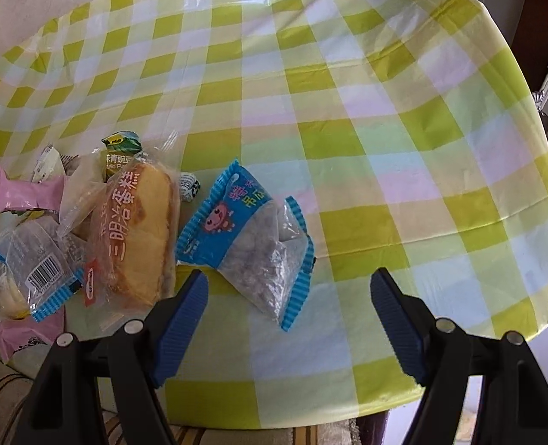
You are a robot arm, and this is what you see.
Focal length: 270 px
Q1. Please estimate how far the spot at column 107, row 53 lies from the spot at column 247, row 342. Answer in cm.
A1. 53.7

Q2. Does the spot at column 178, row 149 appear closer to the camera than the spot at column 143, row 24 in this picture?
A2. Yes.

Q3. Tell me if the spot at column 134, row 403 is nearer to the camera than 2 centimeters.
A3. No.

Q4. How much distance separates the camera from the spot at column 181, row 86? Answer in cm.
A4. 31.4

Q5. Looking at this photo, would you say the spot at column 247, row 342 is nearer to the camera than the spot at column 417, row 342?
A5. No.

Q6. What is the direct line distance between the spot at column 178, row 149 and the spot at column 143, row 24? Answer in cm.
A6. 36.5

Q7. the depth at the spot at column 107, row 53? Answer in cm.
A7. 35.6

